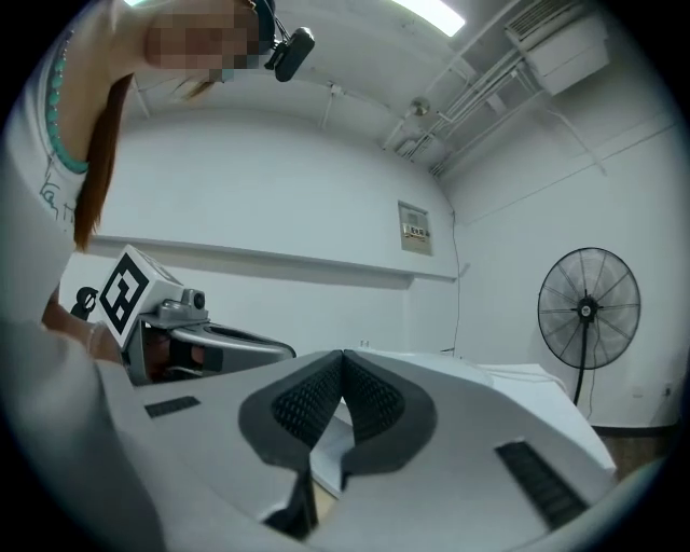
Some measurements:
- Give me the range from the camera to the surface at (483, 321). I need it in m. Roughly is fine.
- about 1.29 meters
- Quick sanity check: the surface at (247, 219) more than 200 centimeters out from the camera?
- no
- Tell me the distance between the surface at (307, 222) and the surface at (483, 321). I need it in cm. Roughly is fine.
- about 186 centimeters
